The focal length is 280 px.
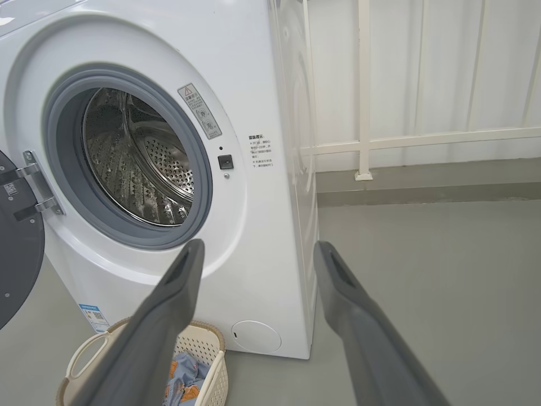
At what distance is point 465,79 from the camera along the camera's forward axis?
1.00 m

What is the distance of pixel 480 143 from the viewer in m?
1.17

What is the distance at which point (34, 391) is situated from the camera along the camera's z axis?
58.6cm

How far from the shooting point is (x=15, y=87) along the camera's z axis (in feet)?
1.38

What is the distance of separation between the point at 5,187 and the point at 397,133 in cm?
121.1

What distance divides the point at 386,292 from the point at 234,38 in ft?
2.29

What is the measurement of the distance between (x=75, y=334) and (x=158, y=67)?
784 millimetres

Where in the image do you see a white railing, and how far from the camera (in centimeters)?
[453,136], 105.1 centimeters

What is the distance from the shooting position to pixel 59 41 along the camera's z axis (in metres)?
0.37

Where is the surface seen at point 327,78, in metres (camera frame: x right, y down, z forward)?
(0.216, -0.471, 1.063)

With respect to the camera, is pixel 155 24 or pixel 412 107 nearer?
pixel 155 24

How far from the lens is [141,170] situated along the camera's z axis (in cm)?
78.6

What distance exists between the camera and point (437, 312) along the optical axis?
0.67m

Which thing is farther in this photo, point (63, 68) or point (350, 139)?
point (350, 139)

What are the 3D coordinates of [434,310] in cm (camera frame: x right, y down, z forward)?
(38.9, 25.8, 67.8)

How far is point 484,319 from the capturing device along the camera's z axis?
2.092 ft

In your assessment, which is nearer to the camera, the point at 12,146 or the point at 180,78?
the point at 180,78

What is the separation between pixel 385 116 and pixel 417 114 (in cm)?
11.0
